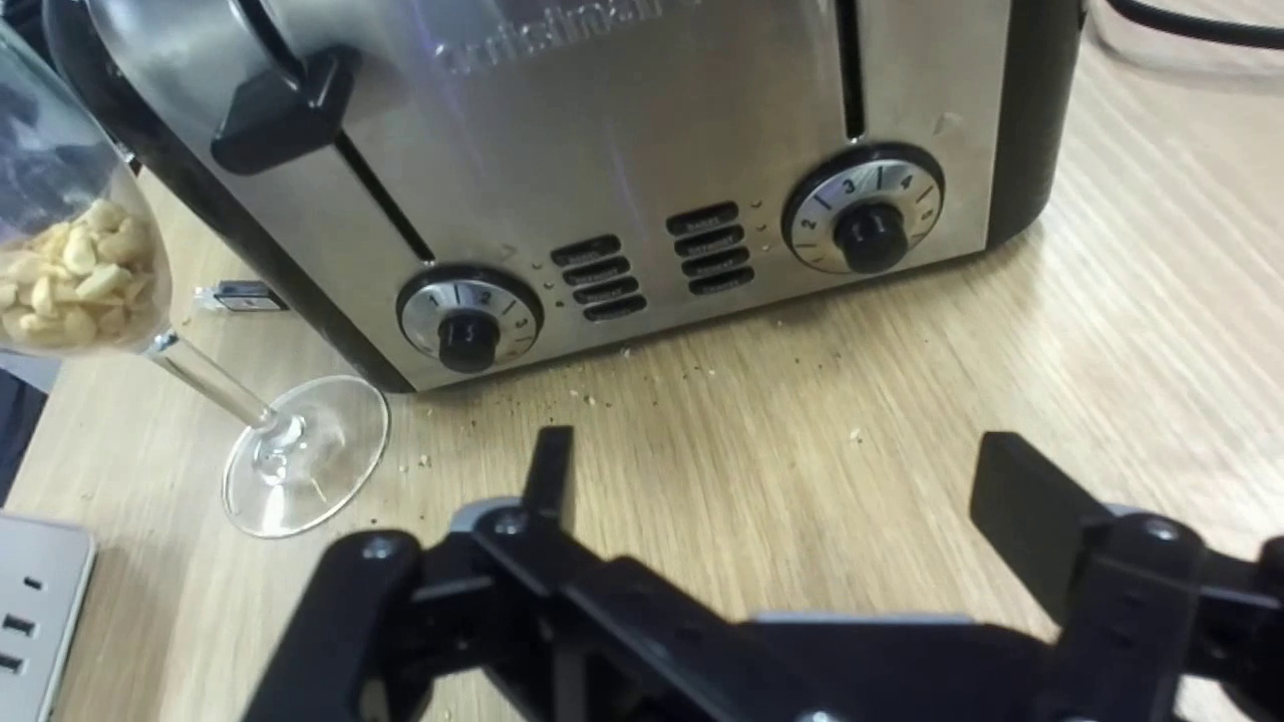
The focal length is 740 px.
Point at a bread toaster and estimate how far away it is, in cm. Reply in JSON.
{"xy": [623, 151], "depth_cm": 20.4}
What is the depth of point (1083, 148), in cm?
28.6
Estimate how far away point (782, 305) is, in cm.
28.5
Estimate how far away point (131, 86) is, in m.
0.181
